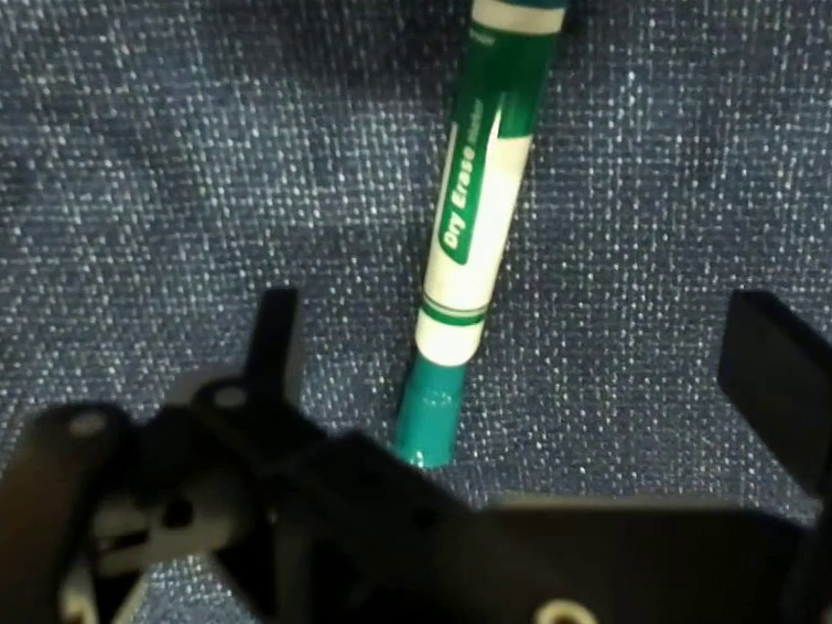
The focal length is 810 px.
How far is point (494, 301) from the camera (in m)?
0.22
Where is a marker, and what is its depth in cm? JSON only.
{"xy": [520, 8], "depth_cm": 16.6}
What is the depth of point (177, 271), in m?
0.21
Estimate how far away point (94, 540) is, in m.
0.09
